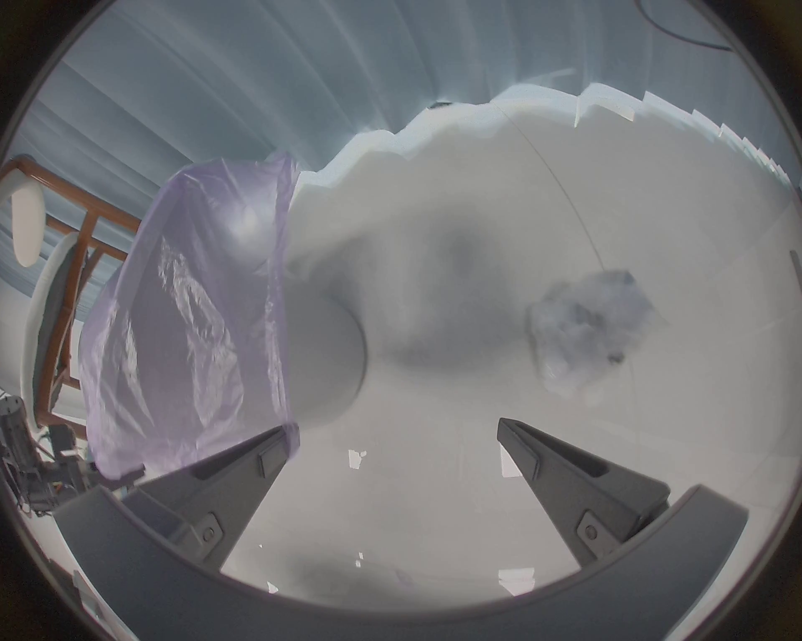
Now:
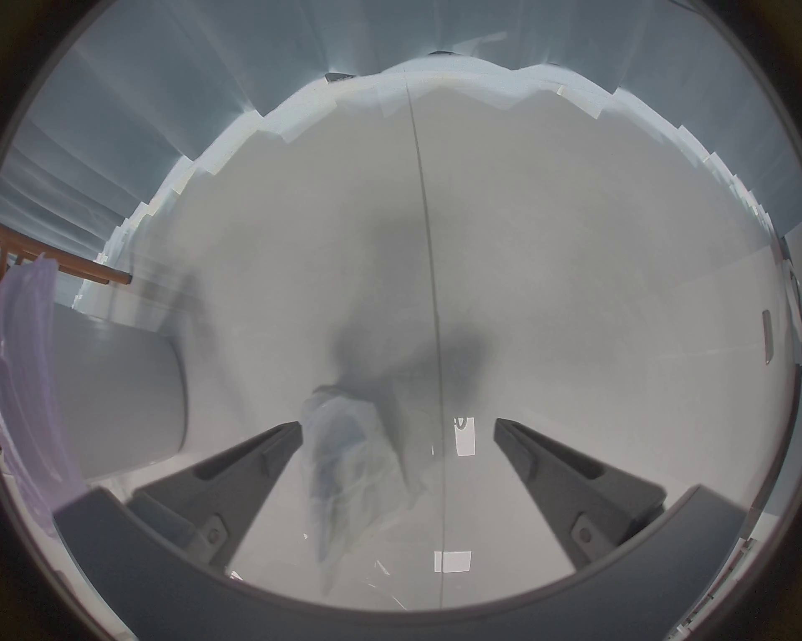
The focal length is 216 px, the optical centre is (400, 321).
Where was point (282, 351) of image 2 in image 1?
[494, 280]
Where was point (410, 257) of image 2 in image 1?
[570, 215]
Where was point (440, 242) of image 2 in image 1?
[584, 207]
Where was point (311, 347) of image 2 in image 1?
[521, 273]
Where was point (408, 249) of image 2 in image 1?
[567, 211]
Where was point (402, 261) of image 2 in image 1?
[566, 218]
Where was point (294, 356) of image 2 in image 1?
[508, 281]
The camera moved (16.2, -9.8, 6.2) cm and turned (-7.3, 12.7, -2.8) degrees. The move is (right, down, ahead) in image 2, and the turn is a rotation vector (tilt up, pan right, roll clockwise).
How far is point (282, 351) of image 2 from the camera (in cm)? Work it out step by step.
Match in image 1: (494, 280)
Lens distortion: too large to triangulate
Depth: about 17.7 cm
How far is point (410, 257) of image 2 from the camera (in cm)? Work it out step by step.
Match in image 1: (570, 215)
Lens distortion: too large to triangulate
Depth: about 17.1 cm
